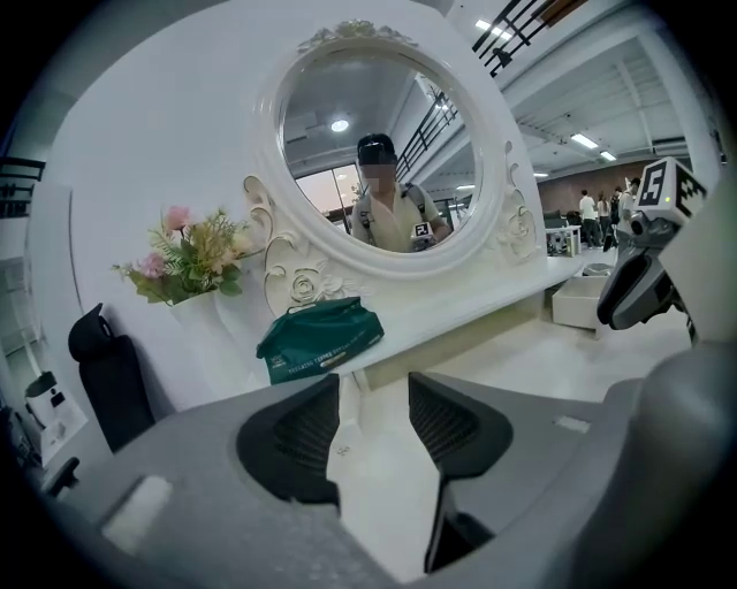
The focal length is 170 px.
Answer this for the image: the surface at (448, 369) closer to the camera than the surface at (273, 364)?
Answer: no
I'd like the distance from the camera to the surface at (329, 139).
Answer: 302.4 cm
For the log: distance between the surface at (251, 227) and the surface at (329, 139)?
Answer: 426.4 cm
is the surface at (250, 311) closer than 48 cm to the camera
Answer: yes
